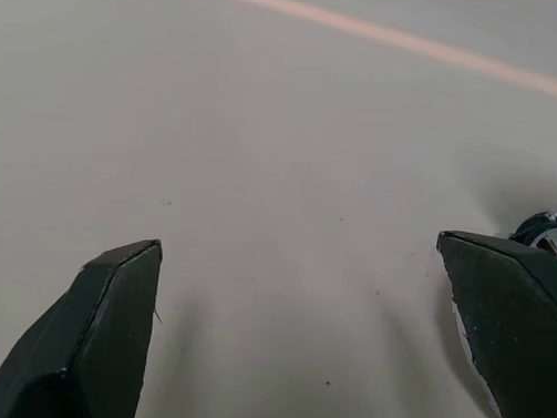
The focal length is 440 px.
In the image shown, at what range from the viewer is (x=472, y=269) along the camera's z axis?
0.095 metres

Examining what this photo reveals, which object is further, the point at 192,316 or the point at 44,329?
the point at 192,316

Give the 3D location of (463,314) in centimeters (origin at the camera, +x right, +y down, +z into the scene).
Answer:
(4.1, 2.3, 9.9)

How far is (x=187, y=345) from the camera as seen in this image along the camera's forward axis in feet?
0.459

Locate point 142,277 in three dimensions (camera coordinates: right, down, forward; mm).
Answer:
(-28, 14, 89)

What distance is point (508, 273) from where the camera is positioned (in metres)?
0.081

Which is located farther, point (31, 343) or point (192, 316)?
point (192, 316)

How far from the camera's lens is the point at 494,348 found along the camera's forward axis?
0.085 m

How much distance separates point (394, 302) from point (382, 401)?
0.043 meters

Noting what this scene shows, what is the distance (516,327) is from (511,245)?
17 millimetres

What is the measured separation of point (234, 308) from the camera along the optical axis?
0.153 metres

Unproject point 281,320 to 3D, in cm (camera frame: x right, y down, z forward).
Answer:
(0.1, 4.0, 15.5)

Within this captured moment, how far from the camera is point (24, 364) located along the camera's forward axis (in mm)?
59

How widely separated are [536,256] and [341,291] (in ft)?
0.318

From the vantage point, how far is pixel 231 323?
0.149 m

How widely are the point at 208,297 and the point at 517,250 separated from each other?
0.332ft

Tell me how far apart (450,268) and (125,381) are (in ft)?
0.248

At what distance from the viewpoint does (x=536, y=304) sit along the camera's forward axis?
2.88 inches

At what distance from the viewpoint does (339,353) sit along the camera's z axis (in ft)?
0.502
